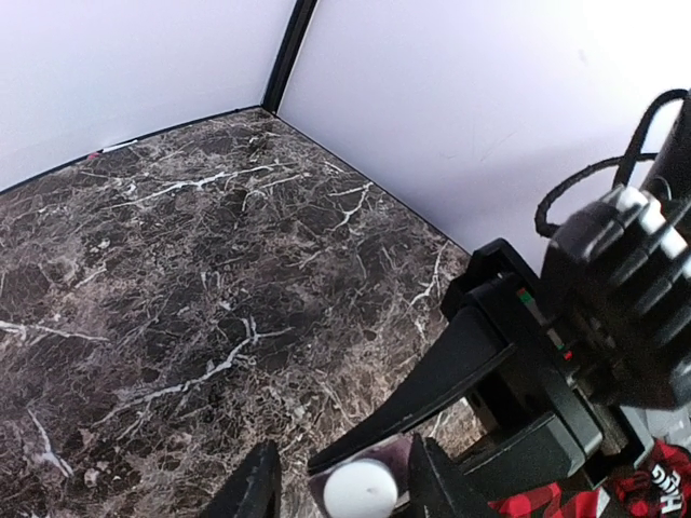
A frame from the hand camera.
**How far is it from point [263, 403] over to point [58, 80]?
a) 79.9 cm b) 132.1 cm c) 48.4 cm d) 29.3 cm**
c

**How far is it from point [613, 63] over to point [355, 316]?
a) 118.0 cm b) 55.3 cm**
b

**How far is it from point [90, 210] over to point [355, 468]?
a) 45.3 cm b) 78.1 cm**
a

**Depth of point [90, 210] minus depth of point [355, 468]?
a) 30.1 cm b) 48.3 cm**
a

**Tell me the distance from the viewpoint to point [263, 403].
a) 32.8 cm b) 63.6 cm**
a

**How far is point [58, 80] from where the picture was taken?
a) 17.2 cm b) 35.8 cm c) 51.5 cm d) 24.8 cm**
b

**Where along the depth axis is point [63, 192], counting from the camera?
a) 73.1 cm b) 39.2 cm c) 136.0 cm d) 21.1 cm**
b

